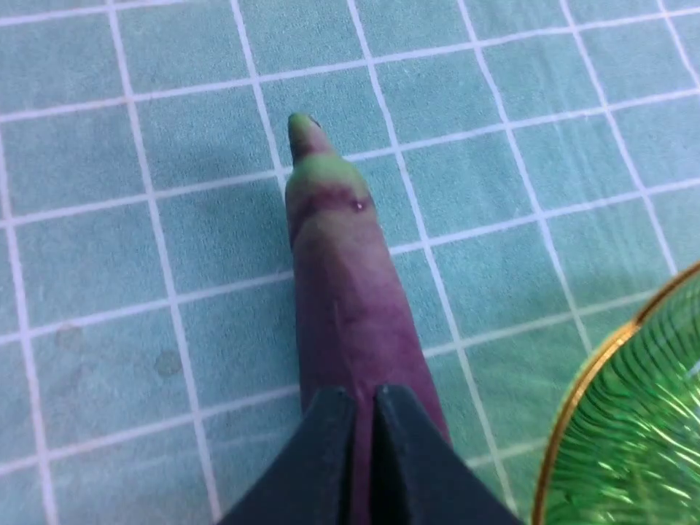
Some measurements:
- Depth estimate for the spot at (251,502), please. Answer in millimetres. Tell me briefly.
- Measured from the camera, the spot at (251,502) is 78 millimetres away.
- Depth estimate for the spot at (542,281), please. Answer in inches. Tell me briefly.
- The camera is separated from the spot at (542,281) by 10.1 inches.
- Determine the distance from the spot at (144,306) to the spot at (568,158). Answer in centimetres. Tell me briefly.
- Measured in 3D, the distance from the spot at (144,306) to the spot at (568,158) is 17.9 centimetres.
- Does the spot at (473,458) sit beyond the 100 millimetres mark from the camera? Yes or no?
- Yes
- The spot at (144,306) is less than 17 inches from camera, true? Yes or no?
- Yes
